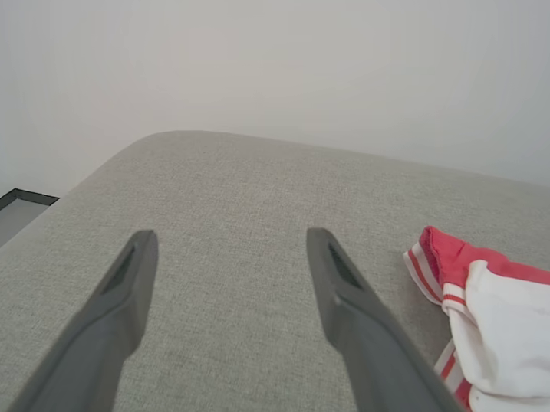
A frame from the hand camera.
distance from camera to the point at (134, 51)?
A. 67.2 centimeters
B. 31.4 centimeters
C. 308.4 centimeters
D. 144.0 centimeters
A.
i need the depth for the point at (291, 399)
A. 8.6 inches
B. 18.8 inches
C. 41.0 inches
A.
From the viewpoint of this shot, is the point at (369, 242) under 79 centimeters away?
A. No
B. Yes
B.
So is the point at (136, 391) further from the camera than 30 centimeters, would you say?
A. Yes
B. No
B.
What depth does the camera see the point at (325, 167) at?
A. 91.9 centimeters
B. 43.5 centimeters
B.
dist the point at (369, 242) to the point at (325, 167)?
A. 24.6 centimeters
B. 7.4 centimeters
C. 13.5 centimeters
C.
